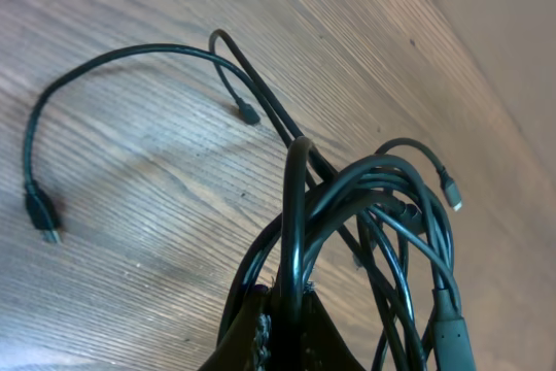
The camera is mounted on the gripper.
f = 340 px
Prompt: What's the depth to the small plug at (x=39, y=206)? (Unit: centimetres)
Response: Around 23.6 cm.

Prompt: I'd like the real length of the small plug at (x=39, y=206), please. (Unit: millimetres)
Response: 45 mm.

